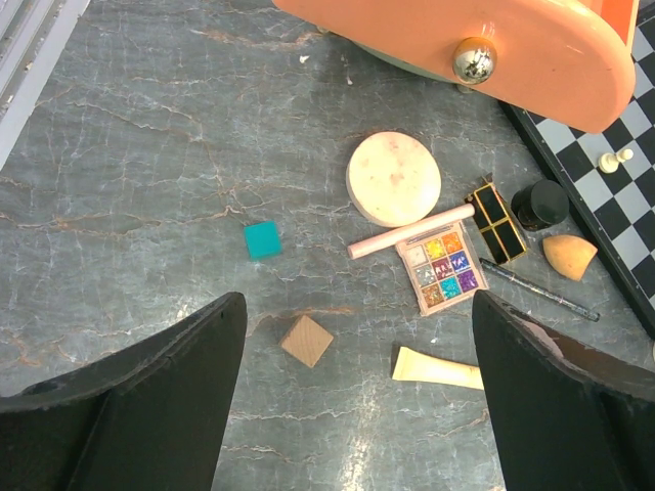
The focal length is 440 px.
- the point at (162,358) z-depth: 92 mm.
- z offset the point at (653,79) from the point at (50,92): 114 mm.
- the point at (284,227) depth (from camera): 385 mm.
